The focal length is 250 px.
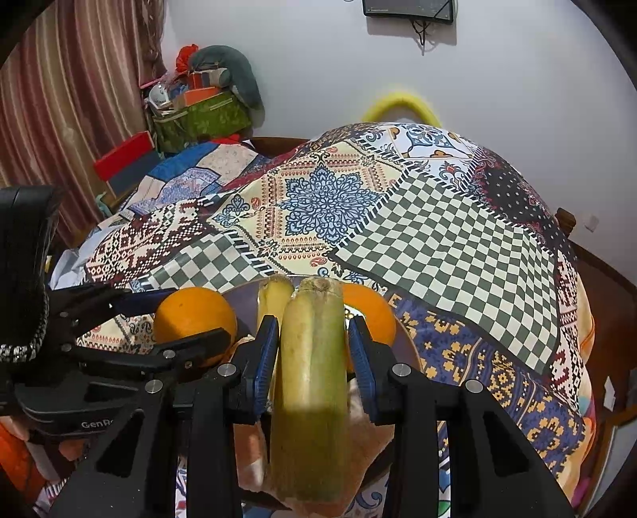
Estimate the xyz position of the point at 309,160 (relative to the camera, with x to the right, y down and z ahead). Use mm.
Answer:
(-3, -147, 330)

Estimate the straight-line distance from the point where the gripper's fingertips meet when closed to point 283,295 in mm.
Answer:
61

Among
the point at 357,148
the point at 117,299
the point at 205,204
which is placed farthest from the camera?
the point at 357,148

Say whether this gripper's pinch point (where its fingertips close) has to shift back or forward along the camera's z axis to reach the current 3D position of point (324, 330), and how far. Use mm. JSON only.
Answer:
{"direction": "back", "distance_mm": 22}

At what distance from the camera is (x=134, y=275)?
23.5cm

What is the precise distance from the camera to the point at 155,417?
0.049 metres

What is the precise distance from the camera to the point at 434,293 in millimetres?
207

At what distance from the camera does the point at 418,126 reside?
0.367 m

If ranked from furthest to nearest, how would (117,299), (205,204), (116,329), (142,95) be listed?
(142,95)
(205,204)
(116,329)
(117,299)

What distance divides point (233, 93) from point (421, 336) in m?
1.607

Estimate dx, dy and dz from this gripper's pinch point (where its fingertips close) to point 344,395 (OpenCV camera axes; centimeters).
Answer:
(1.3, 1.9, -3.6)

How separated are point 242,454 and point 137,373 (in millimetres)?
67

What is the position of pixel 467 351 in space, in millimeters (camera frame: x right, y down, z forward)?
(128, 72, 163)

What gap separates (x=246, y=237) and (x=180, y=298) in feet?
0.404

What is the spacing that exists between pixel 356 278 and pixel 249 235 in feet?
0.409

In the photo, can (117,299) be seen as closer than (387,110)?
Yes

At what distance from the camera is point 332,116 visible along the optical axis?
118.7 centimetres

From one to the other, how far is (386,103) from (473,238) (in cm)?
105.9

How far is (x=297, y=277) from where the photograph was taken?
0.225m

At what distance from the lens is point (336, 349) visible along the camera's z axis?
0.343 feet

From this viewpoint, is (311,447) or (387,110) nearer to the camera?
(311,447)

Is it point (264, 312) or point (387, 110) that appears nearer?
point (264, 312)

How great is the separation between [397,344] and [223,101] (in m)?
1.563

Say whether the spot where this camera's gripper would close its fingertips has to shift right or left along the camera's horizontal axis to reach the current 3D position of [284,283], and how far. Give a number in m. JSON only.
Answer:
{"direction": "left", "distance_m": 0.022}

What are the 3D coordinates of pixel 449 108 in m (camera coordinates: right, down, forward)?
(0.639, -0.720, 0.841)

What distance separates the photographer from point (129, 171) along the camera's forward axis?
76.2 cm

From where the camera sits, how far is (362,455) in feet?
0.339
